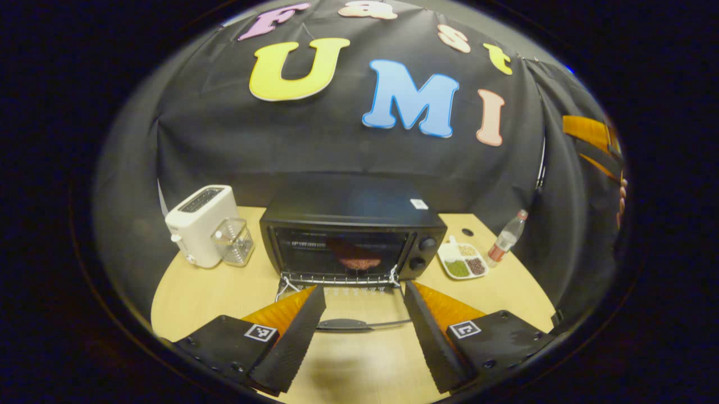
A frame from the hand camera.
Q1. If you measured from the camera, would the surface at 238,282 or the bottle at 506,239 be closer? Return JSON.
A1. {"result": "surface at 238,282"}

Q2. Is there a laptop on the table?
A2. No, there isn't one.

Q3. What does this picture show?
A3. A fisheye view past two gripper jaws shows a black toaster oven with its door open on a light wooden table, with other items beside it and colourful letters on a dark curtain behind.

